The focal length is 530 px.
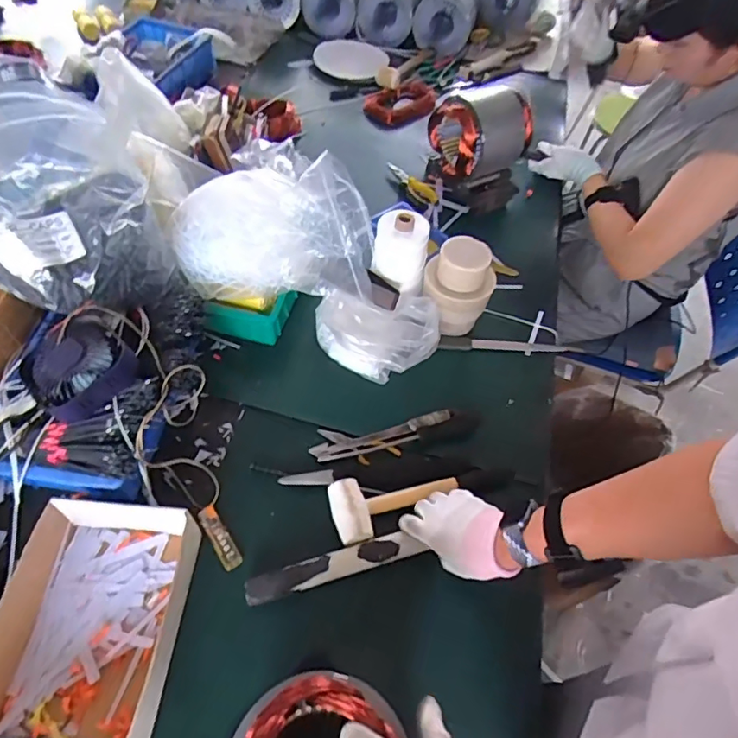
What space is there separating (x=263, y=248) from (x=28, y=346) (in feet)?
1.178

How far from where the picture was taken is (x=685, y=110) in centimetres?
101.4

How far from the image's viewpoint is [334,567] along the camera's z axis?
647 mm

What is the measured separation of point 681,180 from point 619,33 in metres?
0.280

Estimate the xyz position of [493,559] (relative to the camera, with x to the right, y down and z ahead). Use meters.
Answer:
(0.141, 0.215, 0.598)

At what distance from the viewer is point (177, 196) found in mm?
898

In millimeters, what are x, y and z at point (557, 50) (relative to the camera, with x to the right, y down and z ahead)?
(572, -965, 1607)

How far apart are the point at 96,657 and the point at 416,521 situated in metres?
0.395

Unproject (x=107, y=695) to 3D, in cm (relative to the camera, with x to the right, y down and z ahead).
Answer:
(-28.4, 35.5, 57.6)

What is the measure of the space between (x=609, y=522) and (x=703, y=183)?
800 mm

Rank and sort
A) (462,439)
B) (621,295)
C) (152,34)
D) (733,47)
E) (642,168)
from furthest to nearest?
(152,34), (621,295), (642,168), (733,47), (462,439)

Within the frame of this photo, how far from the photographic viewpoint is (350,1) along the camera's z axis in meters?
1.518

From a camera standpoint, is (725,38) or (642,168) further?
(642,168)

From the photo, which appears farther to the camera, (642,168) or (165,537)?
(642,168)

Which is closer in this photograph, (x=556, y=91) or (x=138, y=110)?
(x=138, y=110)

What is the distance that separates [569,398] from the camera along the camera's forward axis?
1243 mm

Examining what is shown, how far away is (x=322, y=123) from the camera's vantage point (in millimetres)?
1288

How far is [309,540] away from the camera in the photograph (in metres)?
0.687

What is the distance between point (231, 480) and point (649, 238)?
881mm

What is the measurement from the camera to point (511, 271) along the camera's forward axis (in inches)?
39.90

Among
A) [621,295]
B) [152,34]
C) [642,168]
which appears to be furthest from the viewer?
[152,34]

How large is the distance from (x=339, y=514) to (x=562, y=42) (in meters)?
1.636

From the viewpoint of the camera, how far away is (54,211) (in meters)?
0.682
